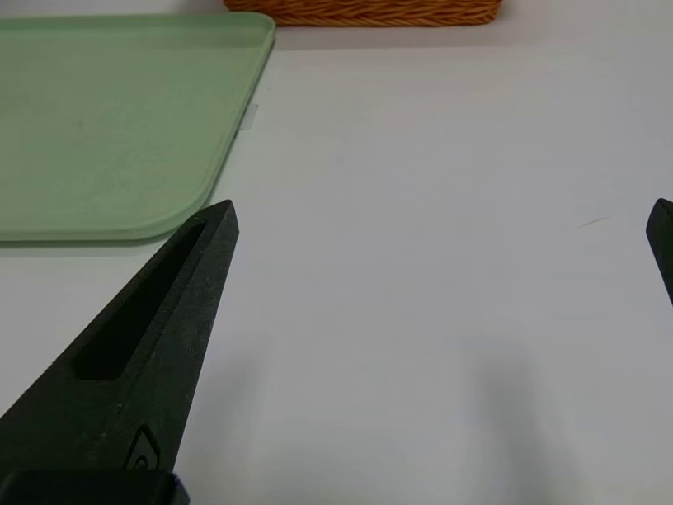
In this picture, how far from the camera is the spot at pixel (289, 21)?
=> 45.2 cm
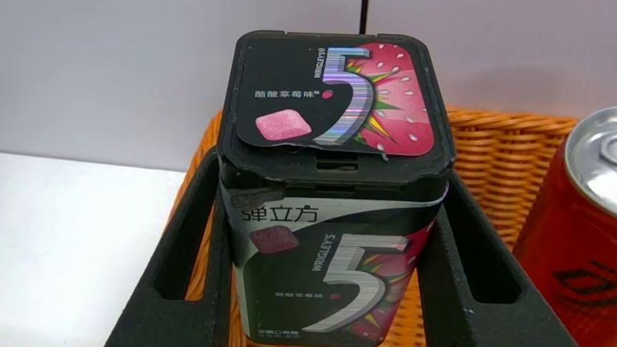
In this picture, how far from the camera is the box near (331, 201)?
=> 9.1 cm
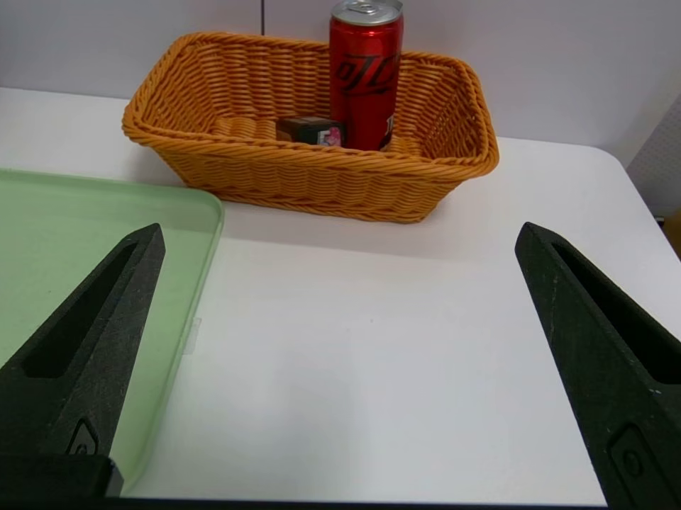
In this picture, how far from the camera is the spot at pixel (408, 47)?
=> 47.6 cm
